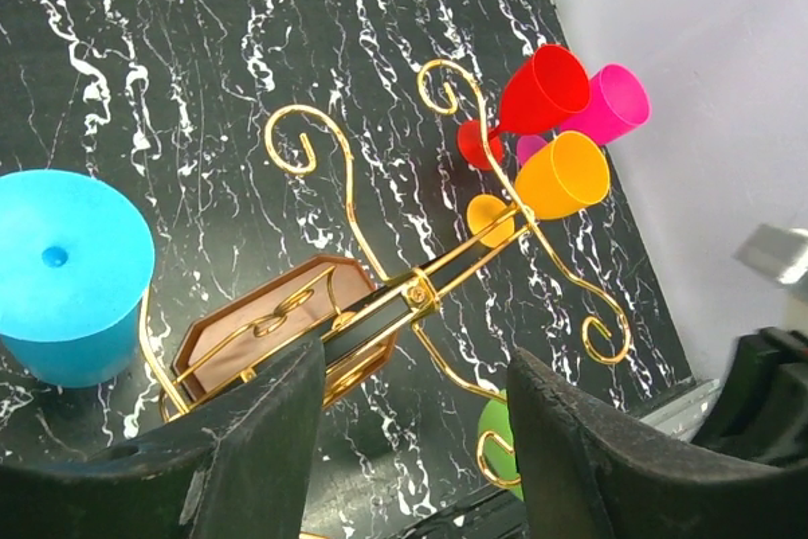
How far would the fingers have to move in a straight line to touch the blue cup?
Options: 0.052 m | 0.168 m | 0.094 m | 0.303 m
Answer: 0.168 m
